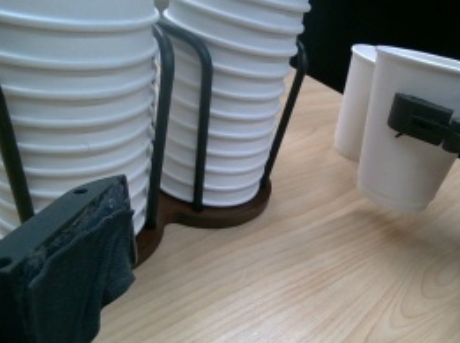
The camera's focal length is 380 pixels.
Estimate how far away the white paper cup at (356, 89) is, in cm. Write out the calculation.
Actual span ≈ 12.2 cm
Edge pixels: (345, 155), (364, 44)
Apparent span = √((364 − 345)² + (155 − 44)²) = 113 px
Depth = focal length × actual span ÷ apparent span = 380 × 12.2 ÷ 113 = 41.0 cm
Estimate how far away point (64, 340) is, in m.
0.067
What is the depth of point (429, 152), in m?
0.266
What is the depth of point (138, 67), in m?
0.177
